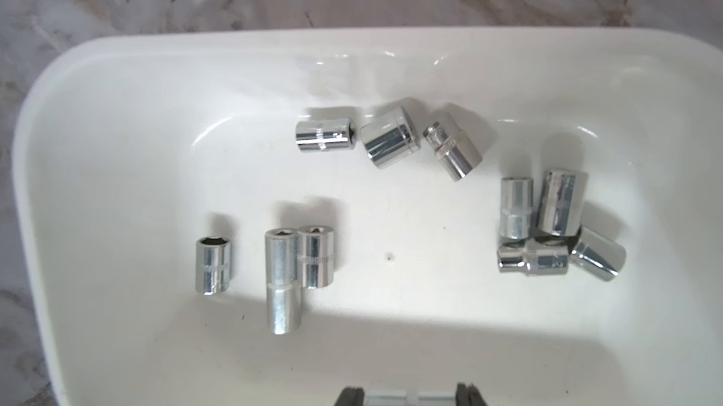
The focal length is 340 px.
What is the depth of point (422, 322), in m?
0.175
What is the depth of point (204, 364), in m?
0.180
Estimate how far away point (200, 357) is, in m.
0.181
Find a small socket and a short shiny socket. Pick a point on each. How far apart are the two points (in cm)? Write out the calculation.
Small socket: pixel (316, 236), depth ≈ 16.2 cm
Short shiny socket: pixel (457, 155), depth ≈ 14.7 cm
Difference across the image ≈ 7.4 cm
Depth difference = 16.2 - 14.7 = 1.5 cm
Distance = sqrt(difference across the image^2 + depth difference^2) = sqrt(7.4^2 + 1.5^2) = 7.6 cm
